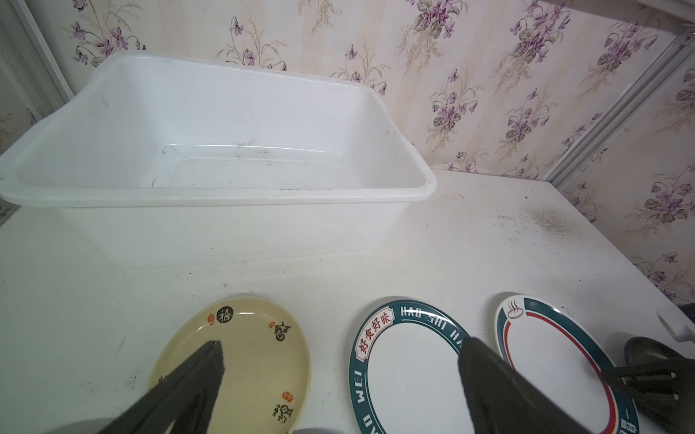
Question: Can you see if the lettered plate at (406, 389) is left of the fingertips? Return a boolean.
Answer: False

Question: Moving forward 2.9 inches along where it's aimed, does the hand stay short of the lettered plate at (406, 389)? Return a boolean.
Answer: True

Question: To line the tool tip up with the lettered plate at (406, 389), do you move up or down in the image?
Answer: Down.

